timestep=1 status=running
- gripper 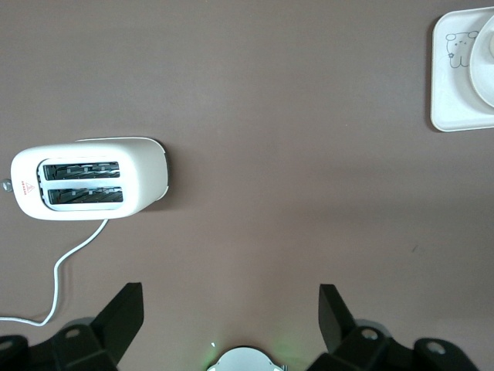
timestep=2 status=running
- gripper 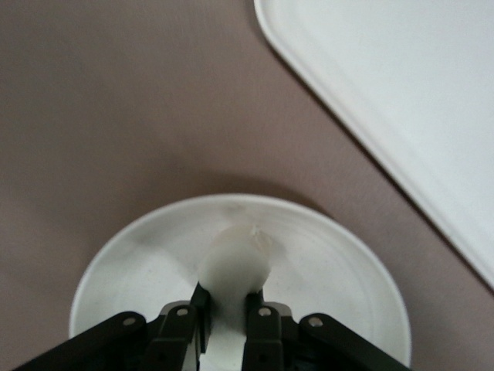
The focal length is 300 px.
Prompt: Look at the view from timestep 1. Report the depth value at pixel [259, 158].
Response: Roughly 24.8 in from the viewpoint.

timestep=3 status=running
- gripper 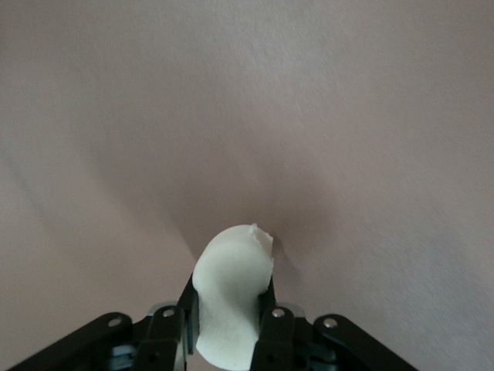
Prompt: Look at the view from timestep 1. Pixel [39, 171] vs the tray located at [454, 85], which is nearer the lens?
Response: Looks like pixel [39, 171].

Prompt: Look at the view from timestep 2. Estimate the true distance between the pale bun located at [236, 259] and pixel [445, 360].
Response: It's about 6.8 in.

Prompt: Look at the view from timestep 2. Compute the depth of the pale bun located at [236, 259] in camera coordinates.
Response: Somewhere near 5.3 in.

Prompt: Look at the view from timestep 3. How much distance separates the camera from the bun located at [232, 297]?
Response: The camera is 5.2 in from the bun located at [232, 297].

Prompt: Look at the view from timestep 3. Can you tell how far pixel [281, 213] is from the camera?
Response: Pixel [281, 213] sits about 6.6 in away.

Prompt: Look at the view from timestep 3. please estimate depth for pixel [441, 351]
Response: Pixel [441, 351] sits about 6.3 in away.

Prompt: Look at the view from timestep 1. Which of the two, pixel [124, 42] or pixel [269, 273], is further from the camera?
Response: That's pixel [269, 273].

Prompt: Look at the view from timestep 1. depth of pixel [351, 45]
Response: Somewhere near 22.8 in.

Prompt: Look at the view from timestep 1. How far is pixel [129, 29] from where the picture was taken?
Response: That's 23.1 in.

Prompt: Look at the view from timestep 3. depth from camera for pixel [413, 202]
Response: Its depth is about 6.0 in.

